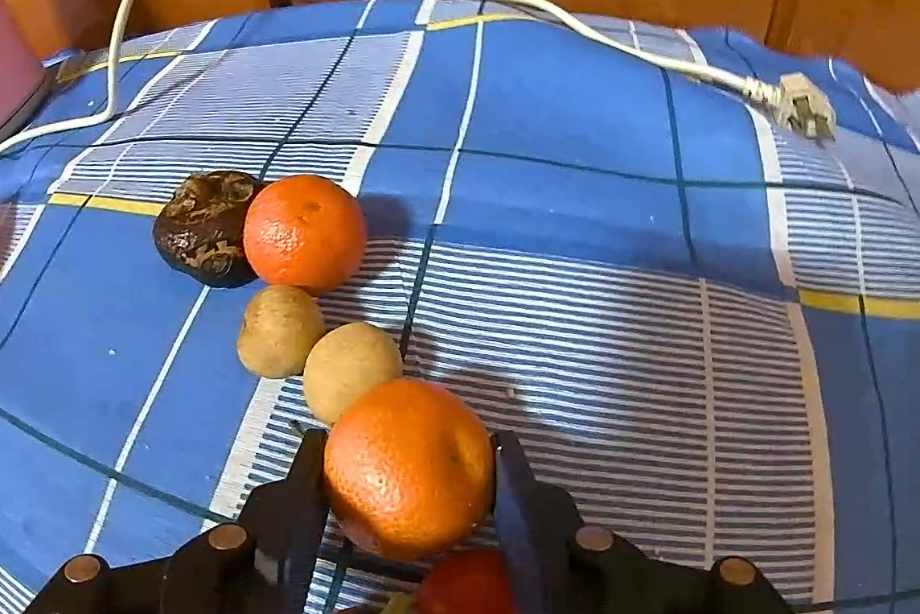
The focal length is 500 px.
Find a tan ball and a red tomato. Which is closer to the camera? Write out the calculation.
Tan ball: at (355, 358), depth: about 12.4 cm
Red tomato: at (466, 608), depth: about 8.8 cm
Compare the depths: 8.8 < 12.4
Closer to the camera: red tomato
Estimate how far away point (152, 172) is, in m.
0.21
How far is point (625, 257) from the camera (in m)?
0.16
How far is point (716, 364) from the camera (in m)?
0.13
